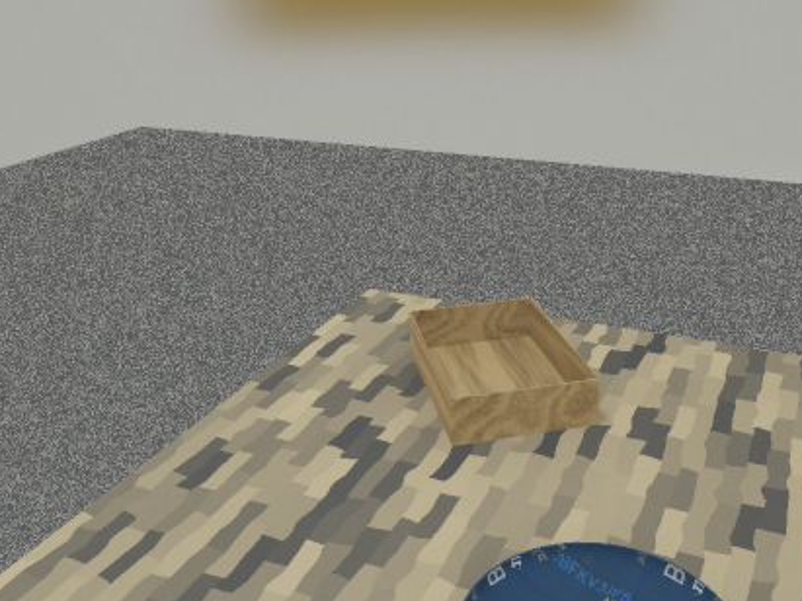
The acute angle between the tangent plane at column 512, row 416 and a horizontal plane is 90°.
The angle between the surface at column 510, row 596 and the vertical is 63°.
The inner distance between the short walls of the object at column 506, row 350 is 17.0 centimetres.
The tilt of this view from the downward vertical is 67°.
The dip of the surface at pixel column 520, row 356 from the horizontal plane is 0°.
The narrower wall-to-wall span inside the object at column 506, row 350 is 12.0 centimetres.
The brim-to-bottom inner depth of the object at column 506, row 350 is 4.1 centimetres.
